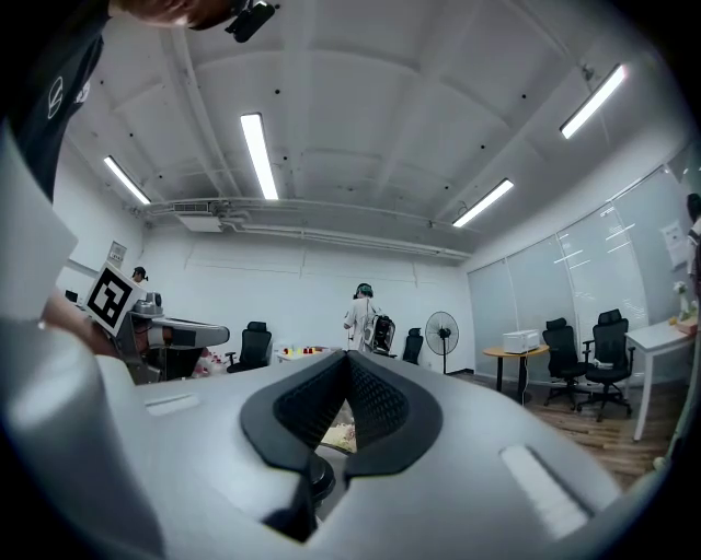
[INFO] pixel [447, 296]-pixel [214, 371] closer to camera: Pixel [214, 371]
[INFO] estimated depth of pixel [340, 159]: 2.6 m
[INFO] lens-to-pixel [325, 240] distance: 3.1 m
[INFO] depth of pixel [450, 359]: 3.2 m
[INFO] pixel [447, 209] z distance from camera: 3.2 m
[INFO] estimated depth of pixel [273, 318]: 2.9 m
